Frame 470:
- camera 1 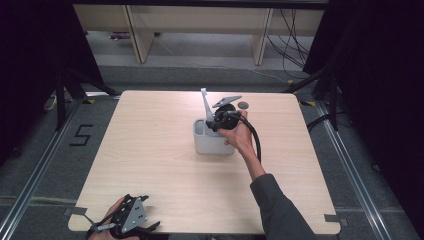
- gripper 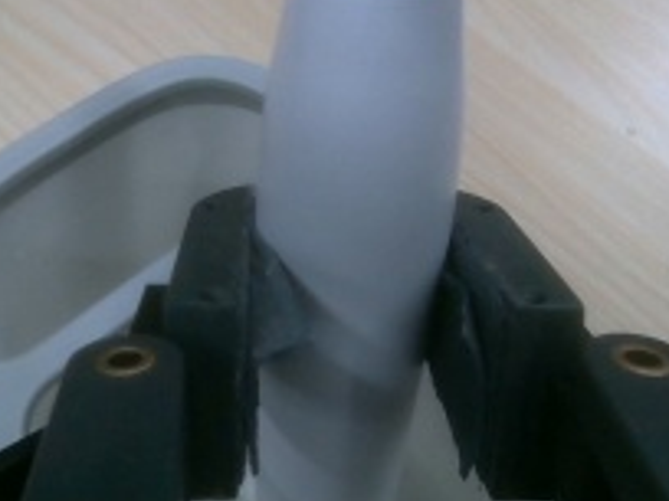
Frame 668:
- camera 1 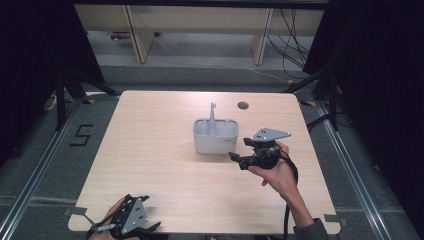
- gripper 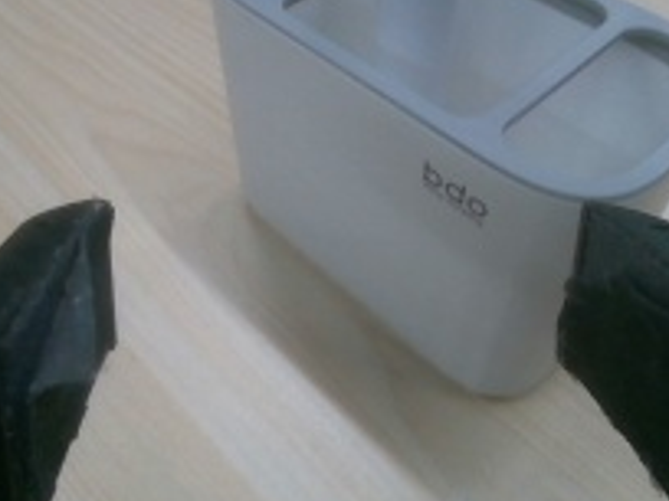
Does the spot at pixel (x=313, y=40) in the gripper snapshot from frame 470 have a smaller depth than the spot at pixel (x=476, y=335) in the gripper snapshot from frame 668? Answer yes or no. Yes.
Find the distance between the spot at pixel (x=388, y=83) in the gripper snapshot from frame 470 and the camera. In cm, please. 7.5 centimeters.
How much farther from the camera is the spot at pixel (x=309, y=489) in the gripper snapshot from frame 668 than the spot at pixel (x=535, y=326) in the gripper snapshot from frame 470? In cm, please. 15.8 centimeters.
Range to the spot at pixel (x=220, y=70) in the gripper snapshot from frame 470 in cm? 13.0 centimeters.
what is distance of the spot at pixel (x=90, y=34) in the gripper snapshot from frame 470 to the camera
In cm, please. 27.3 centimeters.
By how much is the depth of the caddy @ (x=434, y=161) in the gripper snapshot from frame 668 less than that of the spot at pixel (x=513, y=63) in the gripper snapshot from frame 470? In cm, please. 10.5 centimeters.
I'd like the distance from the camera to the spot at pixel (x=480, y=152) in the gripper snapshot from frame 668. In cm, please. 16.7 centimeters.
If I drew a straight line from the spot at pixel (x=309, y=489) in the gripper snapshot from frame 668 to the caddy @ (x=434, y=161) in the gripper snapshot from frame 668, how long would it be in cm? 11.7 centimeters.
